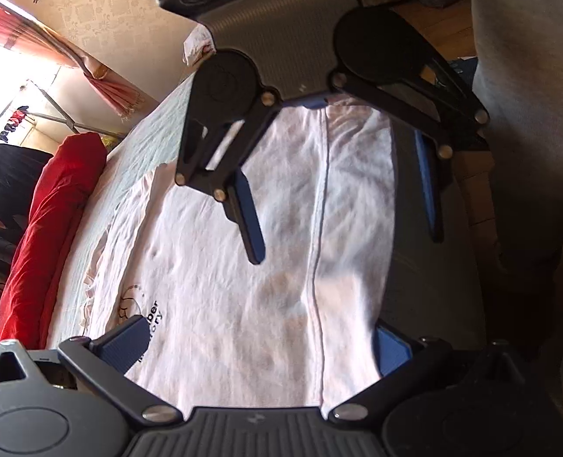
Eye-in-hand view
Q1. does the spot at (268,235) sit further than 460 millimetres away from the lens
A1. No.

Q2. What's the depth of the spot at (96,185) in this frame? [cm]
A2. 90.0 centimetres.

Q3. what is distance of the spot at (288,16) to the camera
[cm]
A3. 14.0 centimetres.

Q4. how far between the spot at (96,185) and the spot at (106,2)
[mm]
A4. 1264 millimetres.

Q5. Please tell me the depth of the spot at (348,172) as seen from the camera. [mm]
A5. 224 millimetres.

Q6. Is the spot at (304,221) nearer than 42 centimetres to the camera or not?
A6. Yes.

